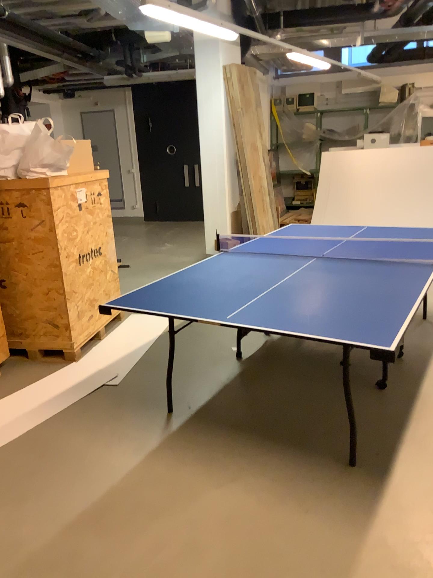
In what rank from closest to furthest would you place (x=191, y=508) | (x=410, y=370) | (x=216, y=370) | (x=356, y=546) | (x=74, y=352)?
(x=356, y=546) < (x=191, y=508) < (x=410, y=370) < (x=216, y=370) < (x=74, y=352)

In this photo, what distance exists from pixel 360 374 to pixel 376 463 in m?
0.91

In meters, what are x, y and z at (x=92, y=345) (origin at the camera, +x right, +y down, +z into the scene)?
(-1.03, 0.53, 4.01)

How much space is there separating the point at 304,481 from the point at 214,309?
2.98 feet

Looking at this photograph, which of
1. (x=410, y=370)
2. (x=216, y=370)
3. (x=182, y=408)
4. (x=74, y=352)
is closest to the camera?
(x=182, y=408)

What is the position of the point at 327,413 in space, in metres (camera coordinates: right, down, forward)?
(0.65, 0.76, 2.78)

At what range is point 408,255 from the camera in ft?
10.1

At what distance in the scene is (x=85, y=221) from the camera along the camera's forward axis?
3.83 m

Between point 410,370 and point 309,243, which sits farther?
point 309,243

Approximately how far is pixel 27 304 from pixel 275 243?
194cm

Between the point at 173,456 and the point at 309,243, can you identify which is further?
the point at 309,243

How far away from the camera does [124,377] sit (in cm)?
339

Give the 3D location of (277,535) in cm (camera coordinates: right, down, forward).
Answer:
(25, 102, 194)

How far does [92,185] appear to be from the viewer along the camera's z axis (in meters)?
3.86

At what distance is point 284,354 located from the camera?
3586 mm

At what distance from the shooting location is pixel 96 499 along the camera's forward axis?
7.19 feet

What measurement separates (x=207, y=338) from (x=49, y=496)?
197 centimetres

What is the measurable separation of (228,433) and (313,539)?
82cm

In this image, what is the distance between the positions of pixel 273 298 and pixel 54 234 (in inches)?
69.3

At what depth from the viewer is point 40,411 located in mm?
2959

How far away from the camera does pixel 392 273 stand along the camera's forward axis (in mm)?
2775

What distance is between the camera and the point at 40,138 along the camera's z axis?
336 cm

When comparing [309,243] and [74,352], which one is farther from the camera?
[74,352]
